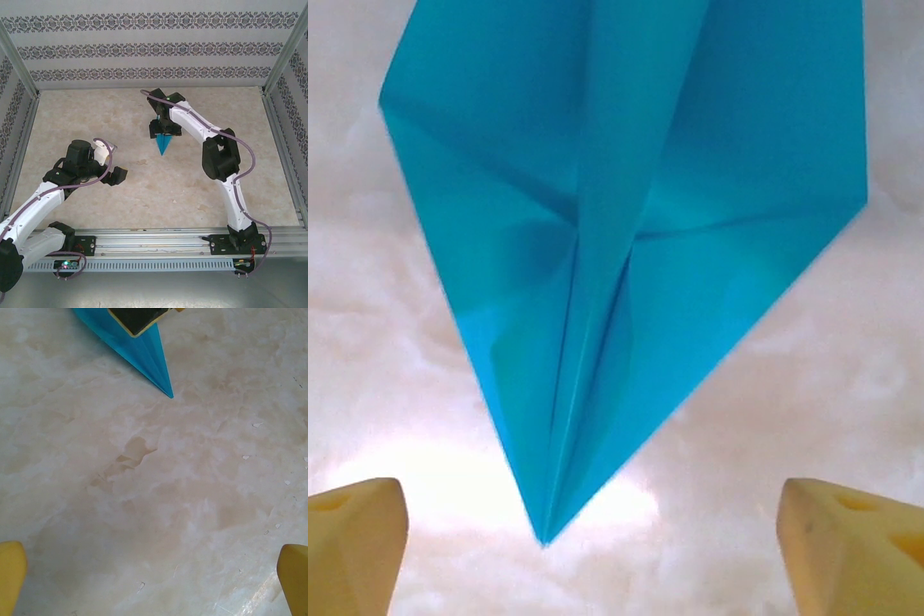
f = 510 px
Measured from the camera, the closer of the paper plane at [622, 245] and pixel [691, 586] is the paper plane at [622, 245].
The distance from pixel [737, 259] to the paper plane at [622, 245] is 3 centimeters.
Pixel [649, 138] appears at a camera distance of 13 centimeters.
From the lens, pixel [825, 115] is about 12 centimeters away.
As far as I can tell, pixel [737, 259] is 13 centimeters from the camera.
The range from the camera to pixel [770, 184] is 13 centimeters.
Looking through the camera, pixel [668, 302] is about 14 centimeters away.
